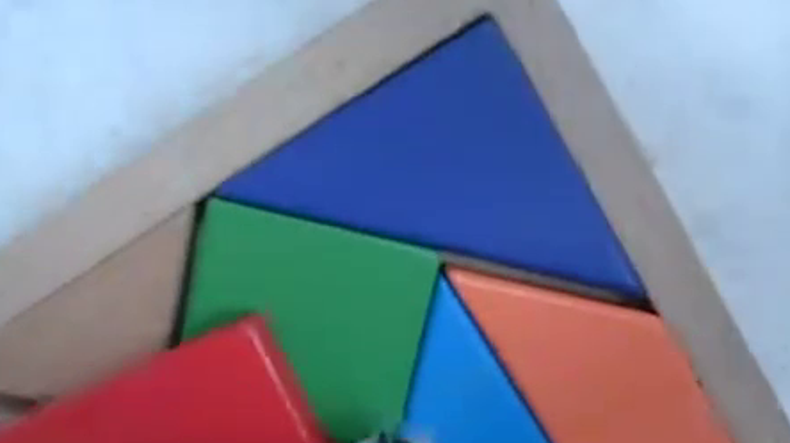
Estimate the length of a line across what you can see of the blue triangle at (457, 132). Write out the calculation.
Real size ~ 3.4 cm
Opposite edges: (429, 245), (486, 17)
Size in pixels = sqrt((486 - 429)**2 + (245 - 17)**2) = 235 px
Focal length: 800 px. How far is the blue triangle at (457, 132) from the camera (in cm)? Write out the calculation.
Distance = focal length * real size / size in pixels = 800 * 3.4 / 235 = 11.6 cm
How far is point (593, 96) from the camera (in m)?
0.12
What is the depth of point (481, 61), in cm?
11.8
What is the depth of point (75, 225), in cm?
12.1
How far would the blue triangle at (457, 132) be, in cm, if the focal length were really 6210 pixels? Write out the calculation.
Distance = focal length * real size / size in pixels = 6210 * 3.4 / 235 = 89.8 cm
